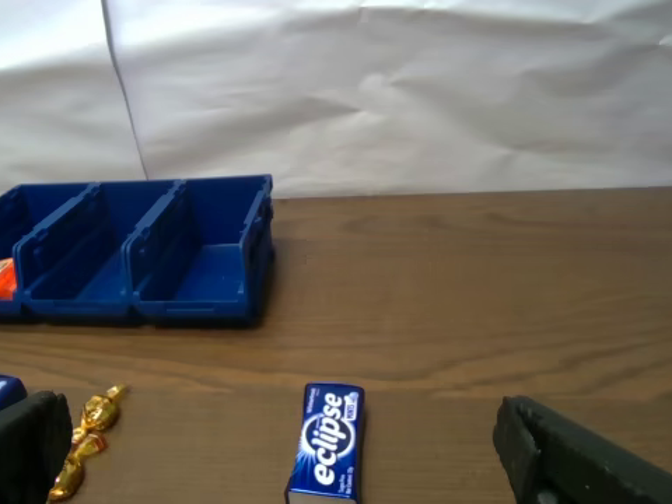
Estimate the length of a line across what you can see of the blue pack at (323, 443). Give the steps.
True size ≈ 3.4 cm
Opposite edges: (300, 442), (360, 446)
Size in pixels = √((360 − 300)² + (446 − 442)²) = 60 px
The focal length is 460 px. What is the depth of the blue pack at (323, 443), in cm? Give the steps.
Distance from the camera = focal length × true size ÷ size in pixels = 460 × 3.4 ÷ 60 = 26.1 cm
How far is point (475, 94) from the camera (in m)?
0.532
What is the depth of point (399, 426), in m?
0.295
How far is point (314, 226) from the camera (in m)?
0.550
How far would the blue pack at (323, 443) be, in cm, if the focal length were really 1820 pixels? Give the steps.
Distance from the camera = focal length × true size ÷ size in pixels = 1820 × 3.4 ÷ 60 = 103.1 cm
